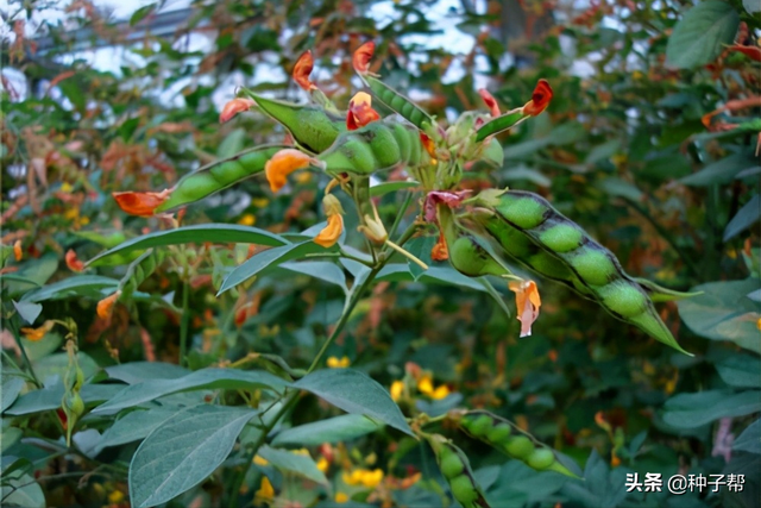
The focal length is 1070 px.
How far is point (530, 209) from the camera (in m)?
0.298
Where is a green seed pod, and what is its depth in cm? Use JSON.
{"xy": [571, 257], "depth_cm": 29.6}
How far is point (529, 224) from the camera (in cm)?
29.8
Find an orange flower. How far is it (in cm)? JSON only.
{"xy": [526, 303], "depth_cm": 29.5}
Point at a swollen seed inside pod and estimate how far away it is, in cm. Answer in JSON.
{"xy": [593, 267], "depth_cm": 29.5}
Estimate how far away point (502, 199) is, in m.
0.303
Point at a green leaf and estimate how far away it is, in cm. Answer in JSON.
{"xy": [196, 238], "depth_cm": 31.8}
